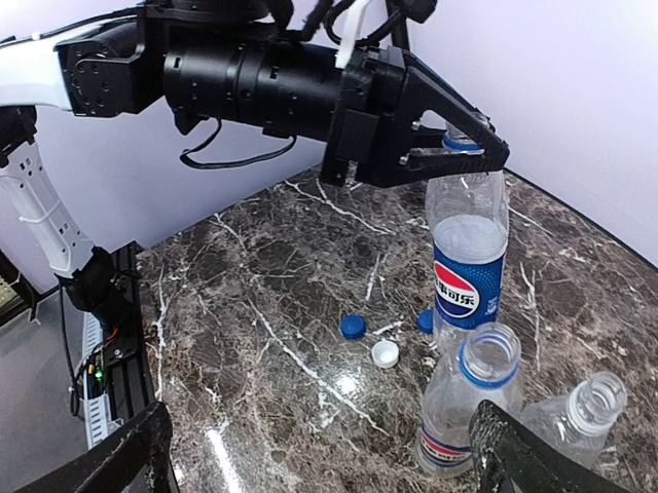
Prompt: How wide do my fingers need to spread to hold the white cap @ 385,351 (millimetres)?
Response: about 31 millimeters

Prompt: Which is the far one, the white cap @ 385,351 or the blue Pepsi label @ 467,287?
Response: the white cap

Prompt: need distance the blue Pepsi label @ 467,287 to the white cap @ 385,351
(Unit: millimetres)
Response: about 181 millimeters

